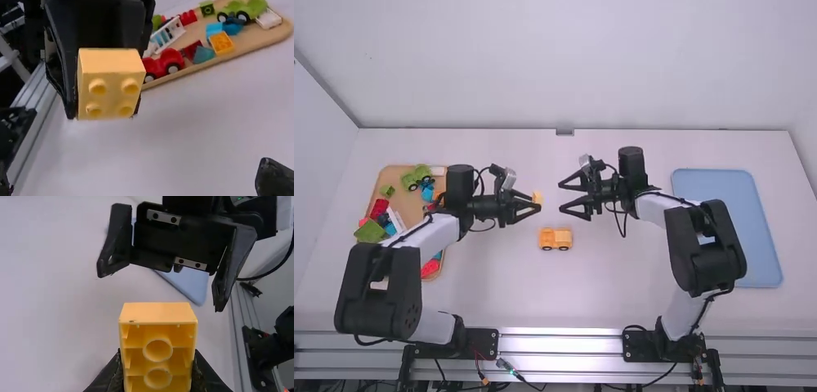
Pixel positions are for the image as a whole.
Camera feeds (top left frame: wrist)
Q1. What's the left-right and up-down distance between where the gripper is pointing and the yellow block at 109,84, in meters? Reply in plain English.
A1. Move 0.011 m to the left and 0.017 m up.

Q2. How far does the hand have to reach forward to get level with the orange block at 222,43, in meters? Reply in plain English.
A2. 0.362 m more.

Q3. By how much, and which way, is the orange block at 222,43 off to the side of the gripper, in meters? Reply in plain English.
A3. Roughly 0.159 m to the right.

